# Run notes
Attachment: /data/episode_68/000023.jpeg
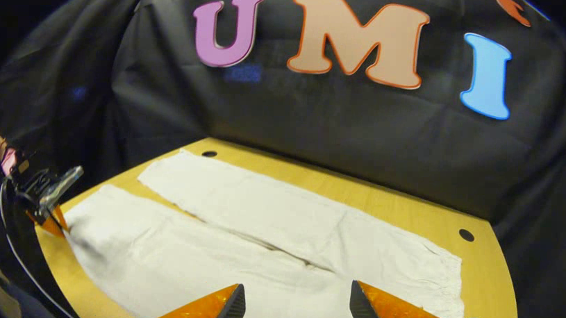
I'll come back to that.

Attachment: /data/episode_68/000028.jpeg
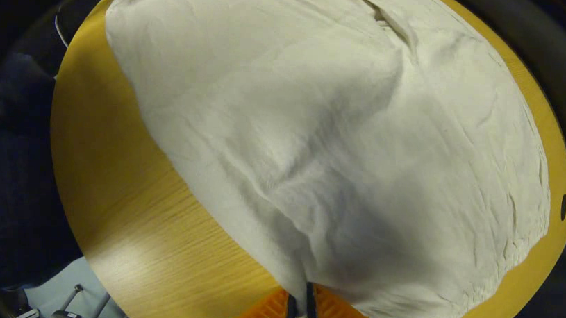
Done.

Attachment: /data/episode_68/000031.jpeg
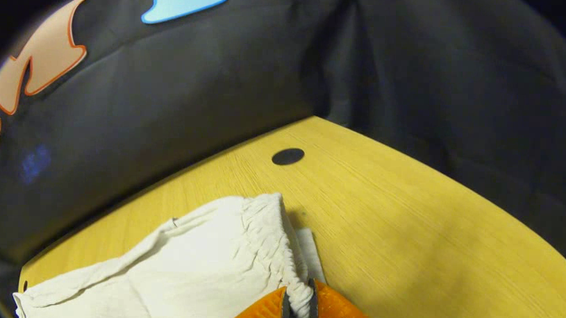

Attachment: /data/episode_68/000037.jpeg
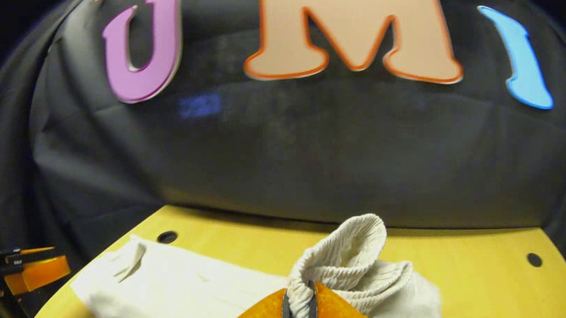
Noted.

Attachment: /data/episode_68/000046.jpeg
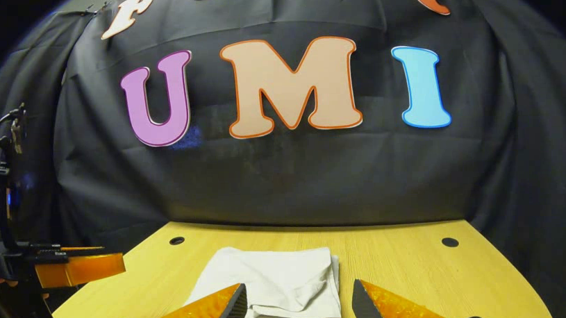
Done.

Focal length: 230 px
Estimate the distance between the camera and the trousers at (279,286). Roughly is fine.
37 cm.

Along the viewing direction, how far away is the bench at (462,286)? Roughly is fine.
29 cm.

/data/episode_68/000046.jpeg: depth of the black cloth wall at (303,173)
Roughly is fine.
64 cm.

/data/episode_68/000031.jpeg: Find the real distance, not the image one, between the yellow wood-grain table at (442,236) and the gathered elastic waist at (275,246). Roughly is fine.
17 cm.

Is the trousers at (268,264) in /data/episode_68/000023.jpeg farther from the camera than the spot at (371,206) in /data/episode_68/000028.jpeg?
Yes.

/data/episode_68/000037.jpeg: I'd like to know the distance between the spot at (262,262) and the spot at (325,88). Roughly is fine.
33 cm.

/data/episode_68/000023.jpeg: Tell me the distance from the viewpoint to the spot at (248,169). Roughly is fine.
62 cm.

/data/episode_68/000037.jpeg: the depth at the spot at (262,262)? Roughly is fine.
35 cm.

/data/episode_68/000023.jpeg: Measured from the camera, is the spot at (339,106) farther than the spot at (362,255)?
Yes.

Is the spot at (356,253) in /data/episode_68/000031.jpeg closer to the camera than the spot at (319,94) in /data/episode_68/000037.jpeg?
Yes.

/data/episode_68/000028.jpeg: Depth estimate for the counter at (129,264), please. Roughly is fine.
11 cm.

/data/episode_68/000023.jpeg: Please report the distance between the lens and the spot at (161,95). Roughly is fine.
69 cm.

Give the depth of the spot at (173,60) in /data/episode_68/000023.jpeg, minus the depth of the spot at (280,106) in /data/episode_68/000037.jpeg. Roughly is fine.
32 cm.

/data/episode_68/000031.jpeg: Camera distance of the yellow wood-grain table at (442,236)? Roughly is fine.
17 cm.

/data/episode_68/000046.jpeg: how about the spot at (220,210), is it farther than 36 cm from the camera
Yes.

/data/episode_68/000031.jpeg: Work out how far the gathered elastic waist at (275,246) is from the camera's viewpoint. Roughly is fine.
16 cm.

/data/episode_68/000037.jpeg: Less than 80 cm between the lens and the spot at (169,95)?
Yes.

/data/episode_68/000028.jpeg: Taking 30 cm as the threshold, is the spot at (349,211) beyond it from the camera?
No.

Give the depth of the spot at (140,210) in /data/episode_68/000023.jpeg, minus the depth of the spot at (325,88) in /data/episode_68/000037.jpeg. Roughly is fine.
15 cm.

